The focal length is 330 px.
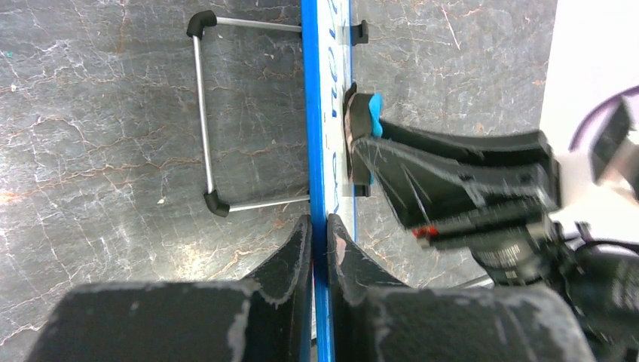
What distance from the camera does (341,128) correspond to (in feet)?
0.658

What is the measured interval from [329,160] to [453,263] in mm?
459

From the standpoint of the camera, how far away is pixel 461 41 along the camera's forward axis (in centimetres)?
46.0

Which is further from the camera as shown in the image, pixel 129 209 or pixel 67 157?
pixel 129 209

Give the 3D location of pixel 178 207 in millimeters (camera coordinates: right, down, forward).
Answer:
(-113, 20, 252)

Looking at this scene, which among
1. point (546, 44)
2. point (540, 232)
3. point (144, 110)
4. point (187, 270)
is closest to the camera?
point (540, 232)

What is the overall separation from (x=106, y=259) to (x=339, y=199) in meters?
0.174

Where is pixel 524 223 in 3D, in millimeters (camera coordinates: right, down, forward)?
(124, 26, 201)

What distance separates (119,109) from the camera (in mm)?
220

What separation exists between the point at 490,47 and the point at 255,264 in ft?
1.588

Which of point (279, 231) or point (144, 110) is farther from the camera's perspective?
point (279, 231)

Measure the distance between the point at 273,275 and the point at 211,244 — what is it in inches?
8.24

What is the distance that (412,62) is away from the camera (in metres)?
0.401

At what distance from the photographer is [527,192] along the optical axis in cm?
19.1

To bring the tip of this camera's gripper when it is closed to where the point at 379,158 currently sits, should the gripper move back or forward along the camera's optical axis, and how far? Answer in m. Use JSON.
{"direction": "forward", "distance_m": 0.089}

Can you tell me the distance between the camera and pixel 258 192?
293 mm

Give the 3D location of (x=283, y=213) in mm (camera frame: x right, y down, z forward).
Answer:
(-39, 30, 312)

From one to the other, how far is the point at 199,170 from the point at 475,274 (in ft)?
1.725

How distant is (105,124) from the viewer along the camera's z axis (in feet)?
0.708

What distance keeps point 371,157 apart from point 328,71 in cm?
10.9

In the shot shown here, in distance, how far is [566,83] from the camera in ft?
2.227

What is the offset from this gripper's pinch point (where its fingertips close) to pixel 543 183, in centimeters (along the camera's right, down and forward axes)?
(12.9, -1.8, 3.8)

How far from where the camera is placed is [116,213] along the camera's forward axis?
0.743 ft

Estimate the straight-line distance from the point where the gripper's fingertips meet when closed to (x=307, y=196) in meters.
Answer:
0.178

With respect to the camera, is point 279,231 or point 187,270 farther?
point 279,231

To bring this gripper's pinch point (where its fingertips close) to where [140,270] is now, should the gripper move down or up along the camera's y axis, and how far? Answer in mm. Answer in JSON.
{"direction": "down", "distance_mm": 47}

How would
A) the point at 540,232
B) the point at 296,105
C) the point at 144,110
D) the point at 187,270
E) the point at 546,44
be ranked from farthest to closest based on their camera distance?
the point at 546,44, the point at 296,105, the point at 187,270, the point at 144,110, the point at 540,232
